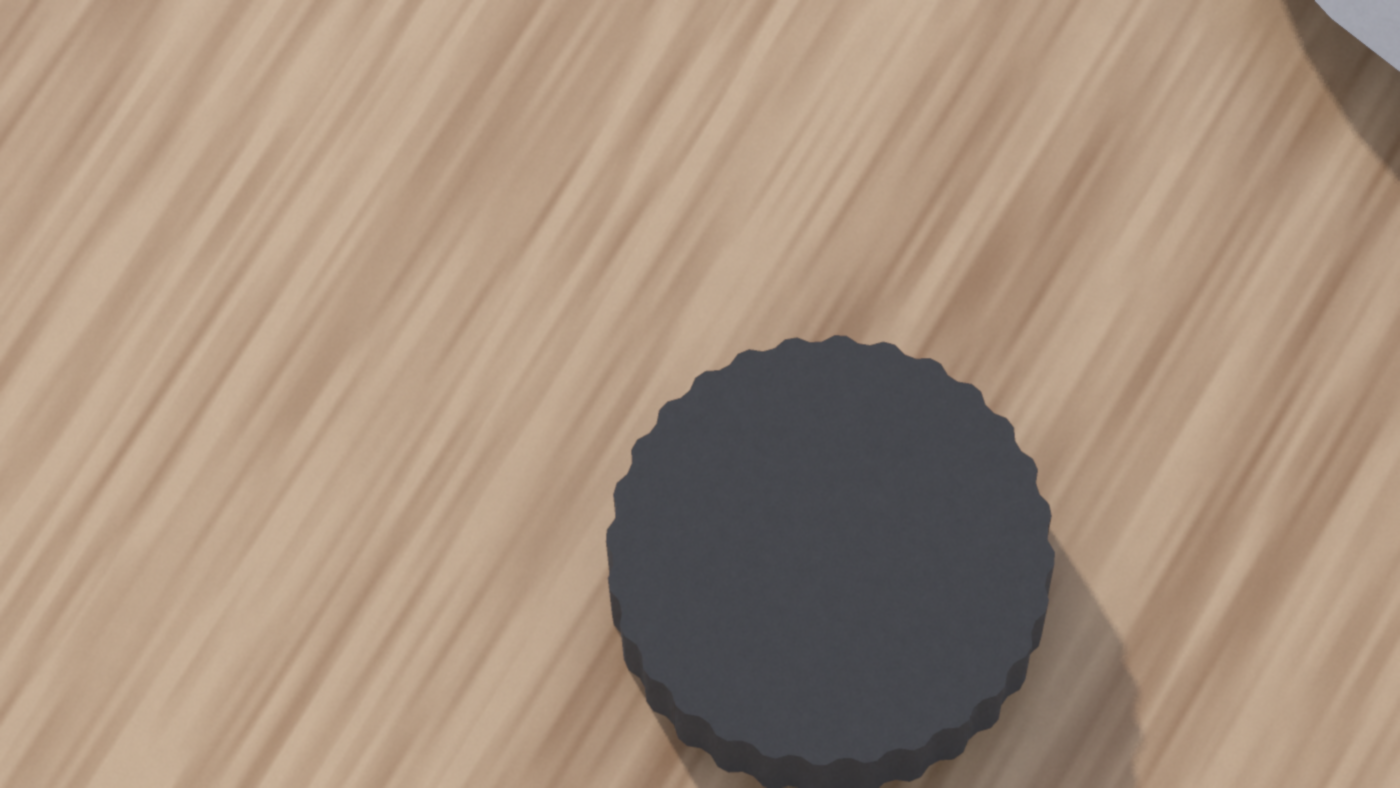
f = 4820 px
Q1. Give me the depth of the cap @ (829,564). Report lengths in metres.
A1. 0.614 meters

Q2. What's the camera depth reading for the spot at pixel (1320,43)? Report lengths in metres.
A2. 0.654 meters

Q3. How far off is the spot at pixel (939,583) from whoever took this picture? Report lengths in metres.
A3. 0.613 meters

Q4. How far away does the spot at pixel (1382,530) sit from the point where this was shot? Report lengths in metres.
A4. 0.632 meters

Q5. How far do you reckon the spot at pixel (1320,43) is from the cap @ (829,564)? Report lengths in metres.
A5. 0.105 meters

